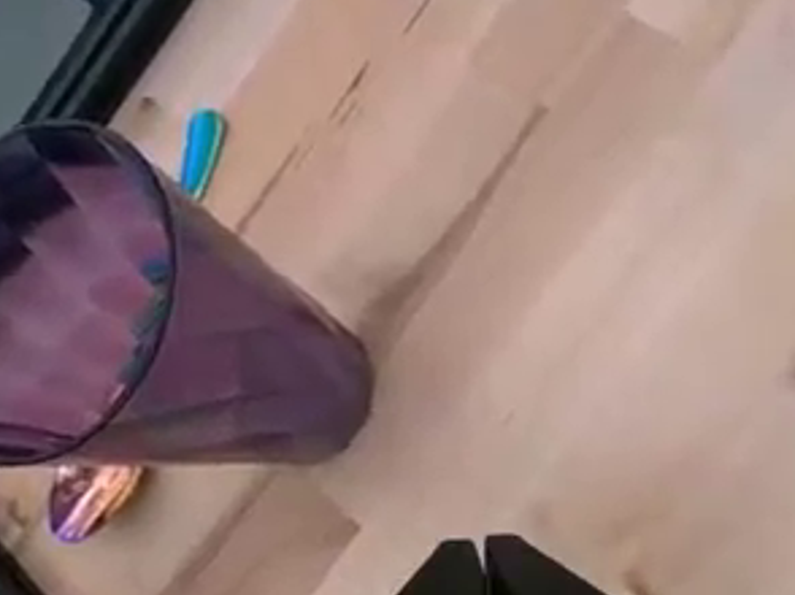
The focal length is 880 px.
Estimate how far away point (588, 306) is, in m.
0.333
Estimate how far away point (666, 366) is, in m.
0.320
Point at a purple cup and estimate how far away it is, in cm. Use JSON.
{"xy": [109, 309], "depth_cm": 29.1}
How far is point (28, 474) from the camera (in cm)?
42.0
